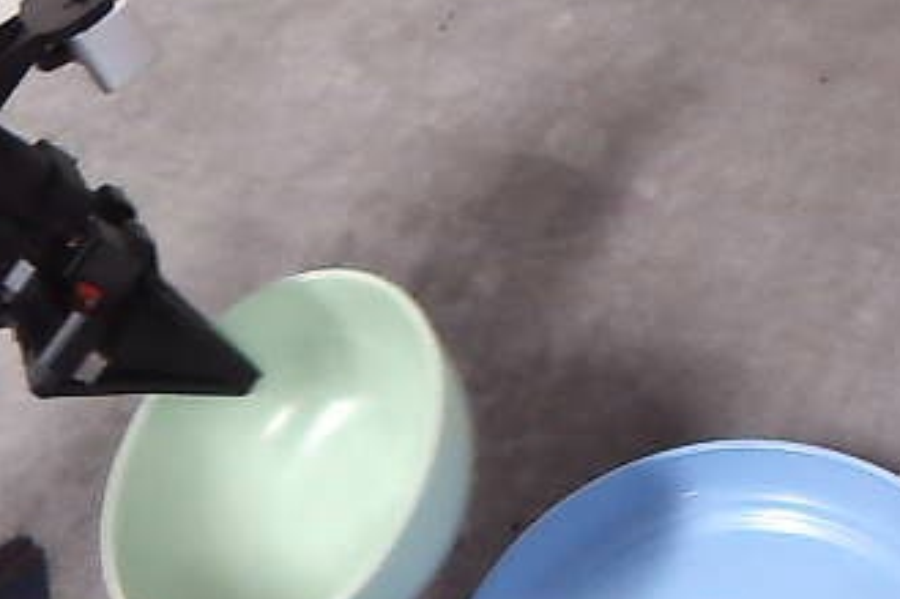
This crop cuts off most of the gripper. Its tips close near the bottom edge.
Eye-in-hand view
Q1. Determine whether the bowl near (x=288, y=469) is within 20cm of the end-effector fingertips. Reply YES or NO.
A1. NO

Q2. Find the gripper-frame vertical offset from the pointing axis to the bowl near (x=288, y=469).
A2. down 15.5cm

